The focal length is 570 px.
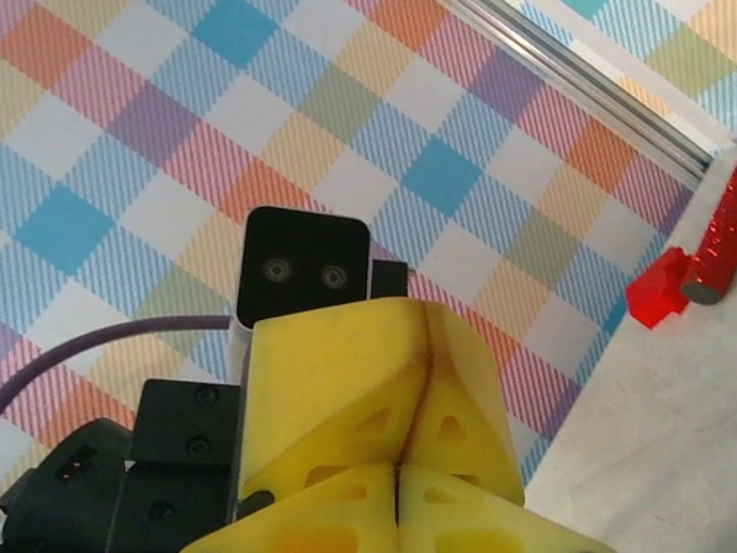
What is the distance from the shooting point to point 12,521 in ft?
0.64

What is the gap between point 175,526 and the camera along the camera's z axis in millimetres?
140

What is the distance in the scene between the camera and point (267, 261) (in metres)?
0.18

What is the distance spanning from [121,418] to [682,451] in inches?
23.99

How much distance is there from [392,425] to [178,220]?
27.97 inches

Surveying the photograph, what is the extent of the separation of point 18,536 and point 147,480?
92 millimetres

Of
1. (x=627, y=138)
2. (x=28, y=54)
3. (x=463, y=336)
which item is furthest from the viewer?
(x=627, y=138)

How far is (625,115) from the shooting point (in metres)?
0.82

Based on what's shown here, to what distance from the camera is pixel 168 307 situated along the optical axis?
0.73m

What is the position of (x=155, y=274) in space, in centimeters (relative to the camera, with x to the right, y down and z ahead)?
(-27.0, -0.3, 73.1)

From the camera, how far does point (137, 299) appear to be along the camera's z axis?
72.4 centimetres

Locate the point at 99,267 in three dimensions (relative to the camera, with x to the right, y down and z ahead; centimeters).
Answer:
(-33.7, -1.2, 72.5)

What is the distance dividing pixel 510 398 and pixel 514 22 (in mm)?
536

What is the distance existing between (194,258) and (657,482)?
574 mm

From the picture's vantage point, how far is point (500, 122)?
0.82 m

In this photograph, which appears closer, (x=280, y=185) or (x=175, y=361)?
(x=175, y=361)

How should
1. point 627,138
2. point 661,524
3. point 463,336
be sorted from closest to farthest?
point 463,336 < point 661,524 < point 627,138

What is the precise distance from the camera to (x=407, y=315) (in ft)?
0.28

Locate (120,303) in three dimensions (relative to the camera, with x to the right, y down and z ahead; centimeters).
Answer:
(-30.9, 3.4, 72.1)

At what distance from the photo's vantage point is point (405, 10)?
2.717 ft

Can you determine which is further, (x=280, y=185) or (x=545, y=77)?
(x=545, y=77)

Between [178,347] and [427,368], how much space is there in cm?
69.0
